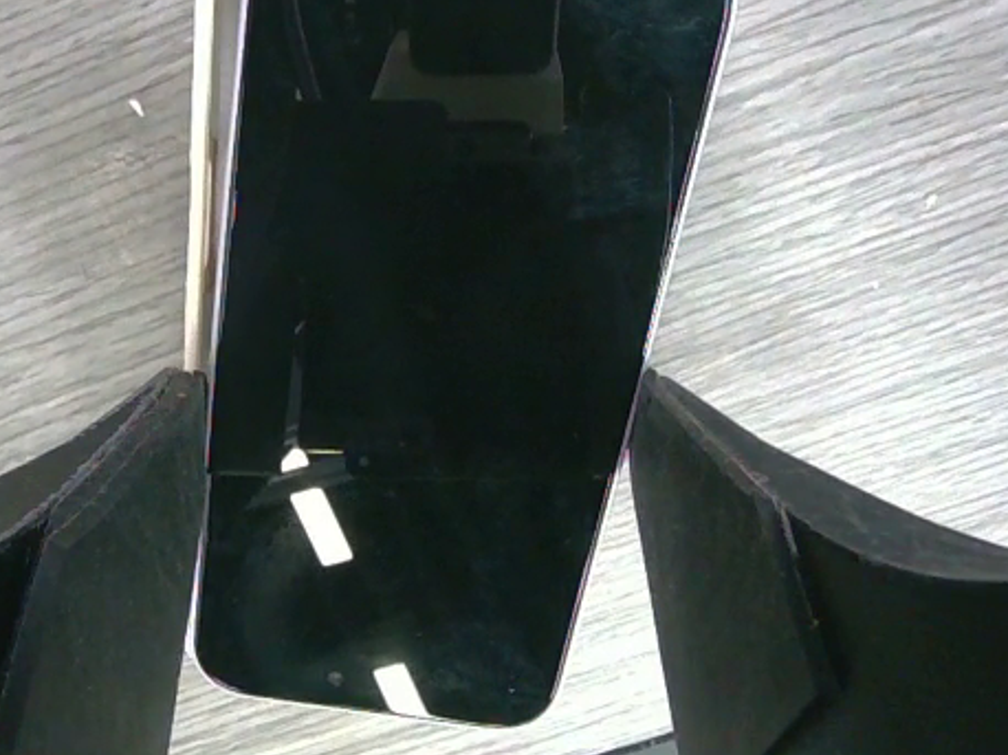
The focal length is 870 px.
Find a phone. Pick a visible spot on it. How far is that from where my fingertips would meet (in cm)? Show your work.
Where the fingertips would meet: pixel (423, 401), depth ≈ 14.9 cm
Phone: pixel (476, 82), depth ≈ 12.8 cm
Ahead = object depth − fingertip depth = 12.8 − 14.9 = -2.1 cm
Right of the fingertips ≈ 0.8 cm
Down from the fingertips ≈ -5.0 cm
Distance = √(ahead² + right² + down²) = √((-2.1)² + 0.8² + (-5.0)²) = 5.5 cm
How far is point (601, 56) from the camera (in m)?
0.13
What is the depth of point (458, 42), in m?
0.13
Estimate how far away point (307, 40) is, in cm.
12.5
